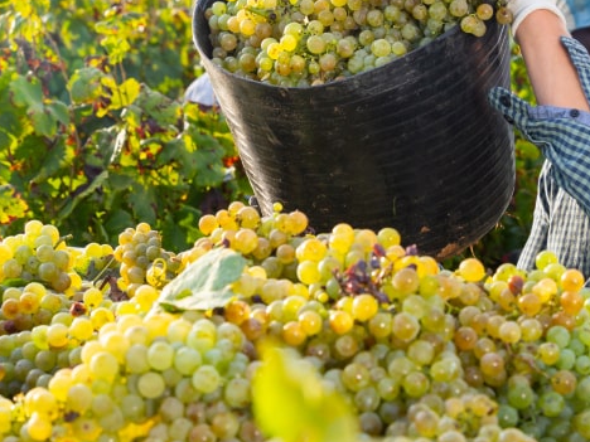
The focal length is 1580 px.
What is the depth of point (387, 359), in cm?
136.6
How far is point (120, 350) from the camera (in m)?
1.334
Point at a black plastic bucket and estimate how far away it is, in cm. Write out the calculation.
Pixel: (377, 132)
Edges: (201, 59), (513, 180)
Span in the image = sqrt((513 - 201)^2 + (180 - 59)^2) = 335 px
Real span ≈ 40.3 cm
Depth = focal length * real span / span in the image = 1580 * 40.3 / 335 = 190.1 cm
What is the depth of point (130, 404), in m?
1.324
